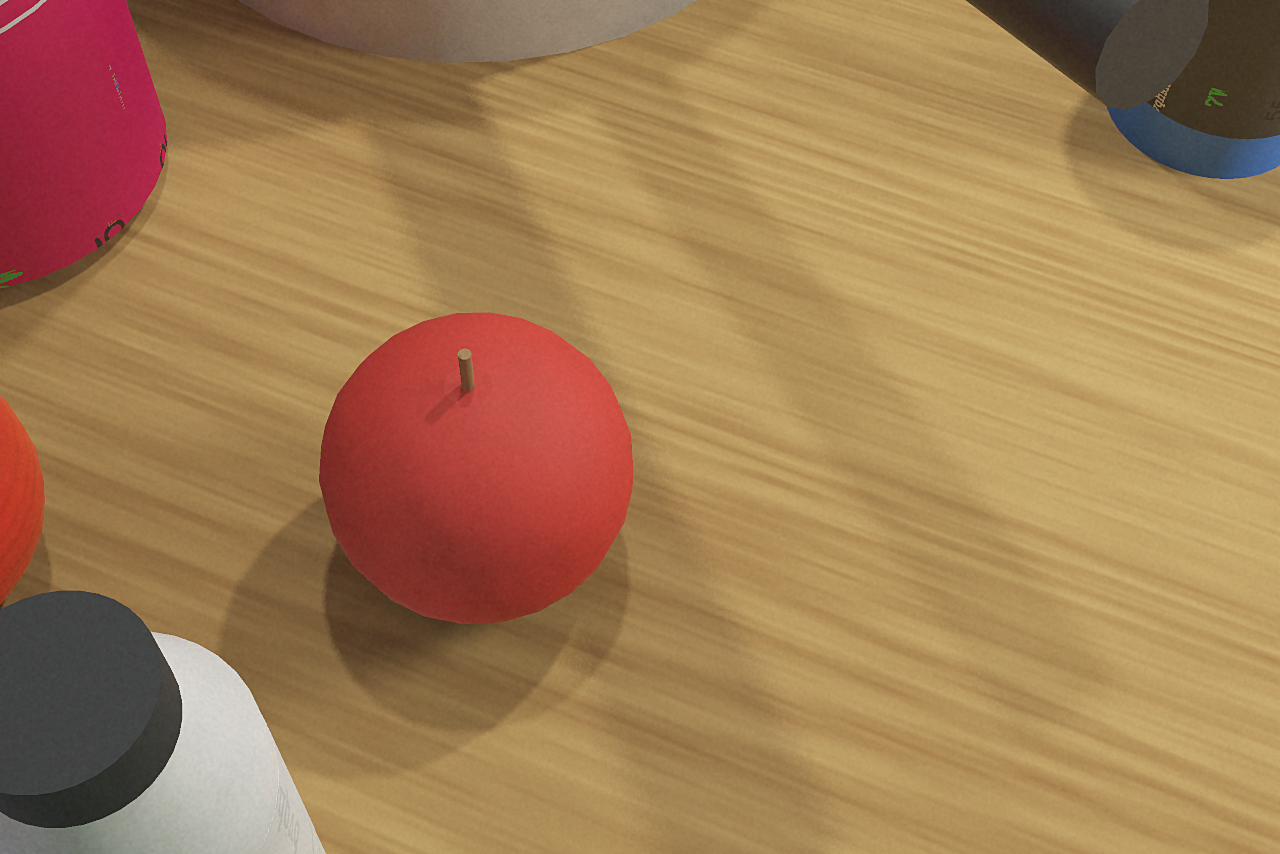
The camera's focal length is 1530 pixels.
Input: What distance is the point at column 519, row 367 from the camera at? Tell me briefly.
Output: 11.6 inches from the camera.
Input: Report the depth value at the point at column 901, row 300. Answer in a sentence.
Output: The depth is 14.9 inches.
Input: From the camera's viewpoint, is the point at column 694, row 31 closer in than the point at column 1257, row 796?
Output: No.
Input: the depth at the point at column 357, row 558? Answer in a sentence.
Output: It's 11.8 inches away.
Input: Could you estimate how far the point at column 989, row 210 is from the camera? Tell me briefly.
Output: Close to 15.6 inches.
Input: Report the depth value at the point at column 431, row 38. Answer in a sentence.
Output: That's 16.3 inches.
Input: How far apart are the point at column 1257, row 796 and the point at column 519, row 367 in real space, point to point? Tell me briefly.
Output: Approximately 6.8 inches.
